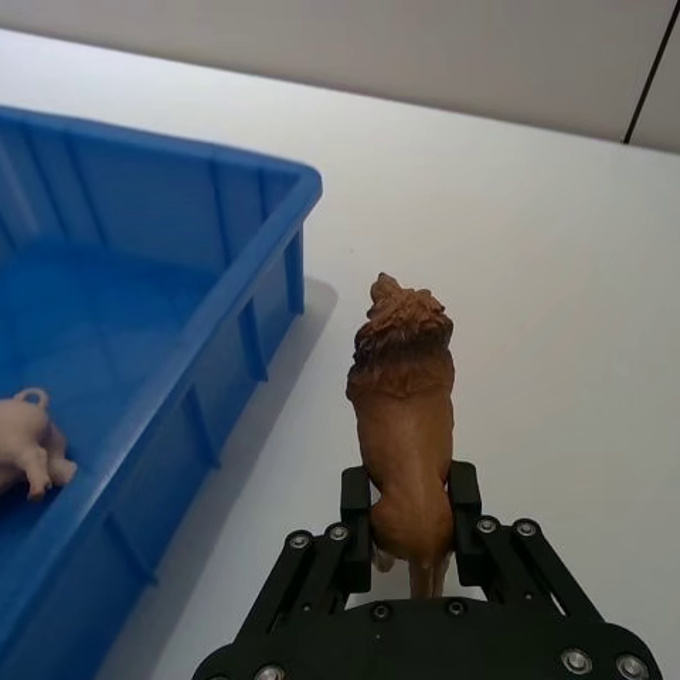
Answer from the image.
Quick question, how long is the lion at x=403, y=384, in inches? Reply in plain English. Measured along its longest side, the lion at x=403, y=384 is about 3.1 inches.
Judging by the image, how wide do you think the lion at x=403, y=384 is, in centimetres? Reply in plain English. The span of the lion at x=403, y=384 from edge to edge is 2.9 centimetres.
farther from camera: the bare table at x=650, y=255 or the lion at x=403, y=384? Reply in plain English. Comparing the bare table at x=650, y=255 with the lion at x=403, y=384, the object at greater depth is the bare table.
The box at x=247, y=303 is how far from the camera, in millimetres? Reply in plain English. From the lens, the box at x=247, y=303 is about 210 millimetres away.
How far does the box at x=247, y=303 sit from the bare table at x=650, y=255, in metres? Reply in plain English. A string stretched from the bare table at x=650, y=255 to the box at x=247, y=303 would measure 0.258 metres.
